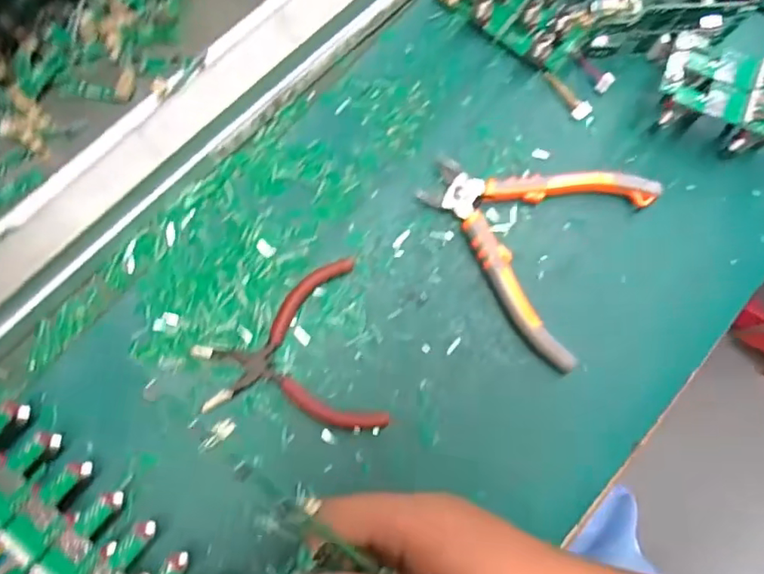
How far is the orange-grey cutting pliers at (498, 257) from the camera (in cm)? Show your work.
Edge pixels: (440, 161), (570, 371)
Actual size across the view ≈ 16.1 cm
Size in the image = sqrt((570 - 440)^2 + (371 - 161)^2) = 247 px
Focal length ≈ 560 px
Depth = focal length * actual size / size in the image = 560 * 16.1 / 247 = 36.5 cm
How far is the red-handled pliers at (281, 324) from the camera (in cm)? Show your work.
Edge pixels: (202, 412), (385, 412)
Actual size across the view ≈ 11.3 cm
Size in the image = 385 - 202 = 183 px
Depth = focal length * actual size / size in the image = 560 * 11.3 / 183 = 34.6 cm
